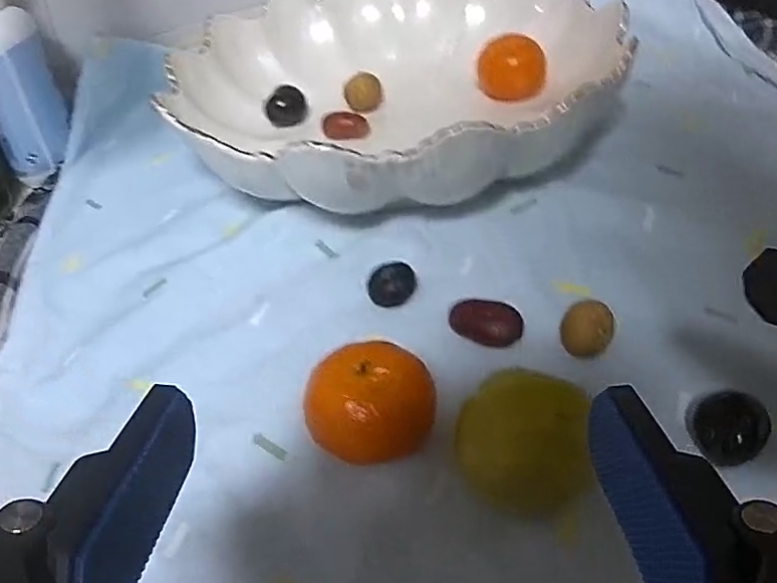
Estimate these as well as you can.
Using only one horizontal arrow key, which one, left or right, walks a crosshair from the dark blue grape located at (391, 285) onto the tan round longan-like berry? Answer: right
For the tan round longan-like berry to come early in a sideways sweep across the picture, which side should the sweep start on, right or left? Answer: right
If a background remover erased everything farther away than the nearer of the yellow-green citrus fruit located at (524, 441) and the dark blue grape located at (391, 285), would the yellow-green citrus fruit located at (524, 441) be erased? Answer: no
